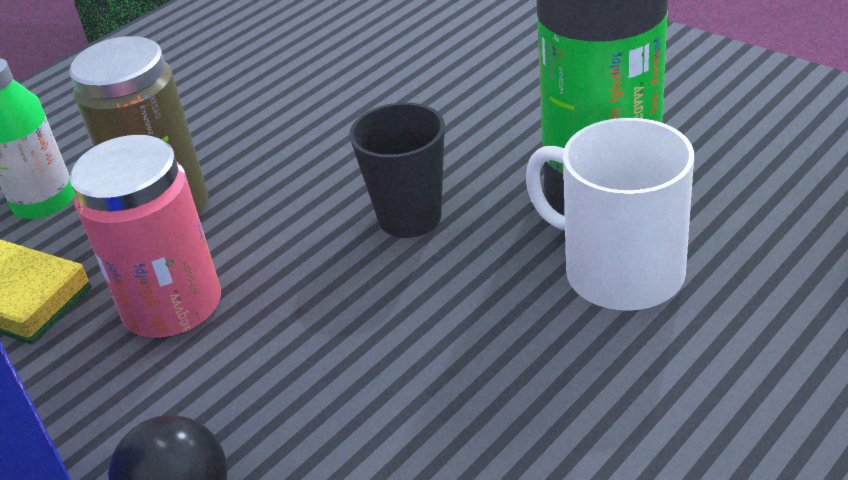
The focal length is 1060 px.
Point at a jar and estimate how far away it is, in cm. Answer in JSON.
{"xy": [146, 235], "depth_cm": 68.1}
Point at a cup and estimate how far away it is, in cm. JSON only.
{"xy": [405, 175], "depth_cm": 75.3}
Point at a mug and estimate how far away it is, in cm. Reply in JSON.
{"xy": [622, 226], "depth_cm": 67.0}
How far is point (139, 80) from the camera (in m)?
0.753
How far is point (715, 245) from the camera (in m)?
0.757
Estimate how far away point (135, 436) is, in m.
0.591
